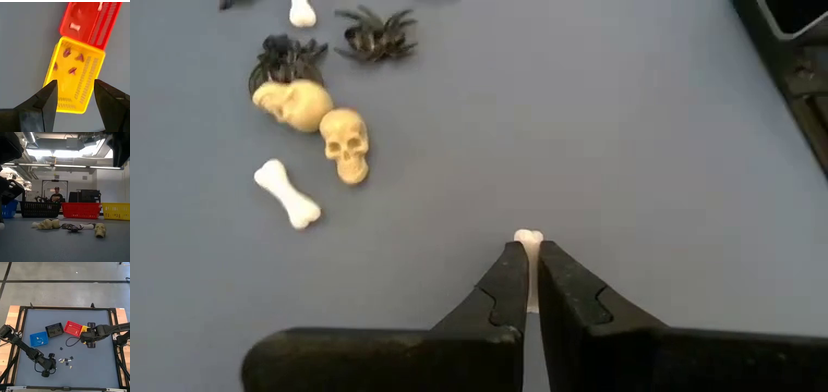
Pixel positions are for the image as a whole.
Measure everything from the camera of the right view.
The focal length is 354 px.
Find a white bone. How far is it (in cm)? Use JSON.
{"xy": [286, 193], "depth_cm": 11.2}
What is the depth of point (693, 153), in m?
0.14
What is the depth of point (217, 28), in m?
0.13
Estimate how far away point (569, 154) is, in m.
0.13
